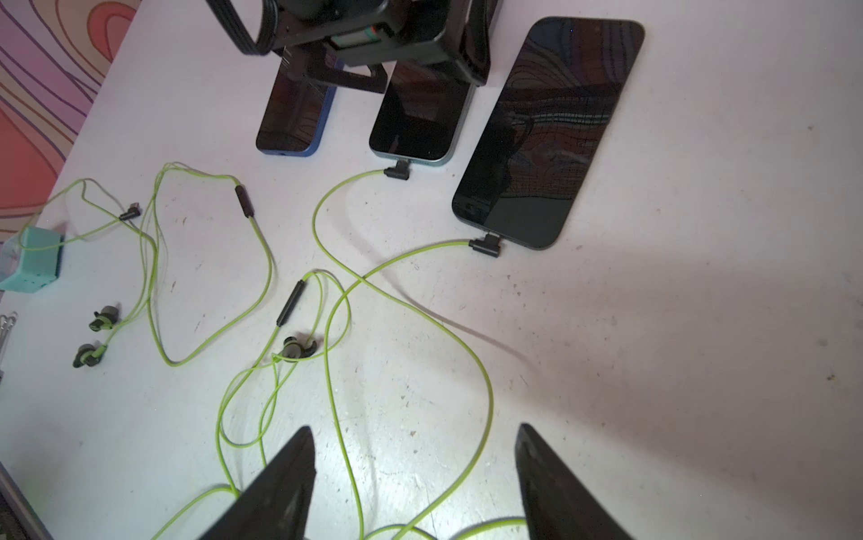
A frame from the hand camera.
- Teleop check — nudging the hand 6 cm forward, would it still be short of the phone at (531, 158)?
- yes
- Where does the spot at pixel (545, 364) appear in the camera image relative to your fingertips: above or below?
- above
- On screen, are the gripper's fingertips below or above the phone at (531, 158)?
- below
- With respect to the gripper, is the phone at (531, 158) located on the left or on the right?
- right
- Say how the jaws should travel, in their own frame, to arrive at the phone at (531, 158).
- 7.4 cm to the right, then 6.0 cm up, then 14.6 cm forward
